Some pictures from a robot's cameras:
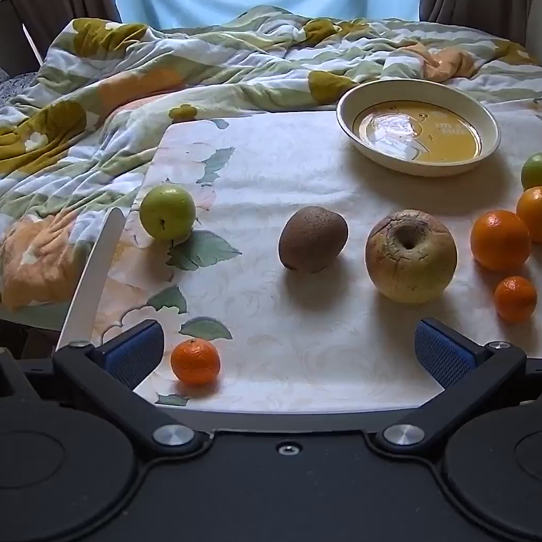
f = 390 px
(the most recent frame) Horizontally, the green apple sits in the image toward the left.
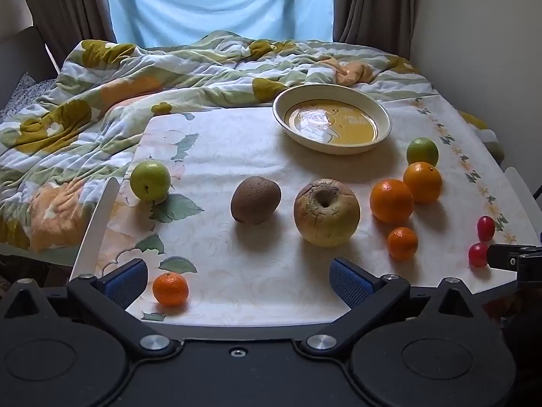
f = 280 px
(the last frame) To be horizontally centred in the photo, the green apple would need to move right.
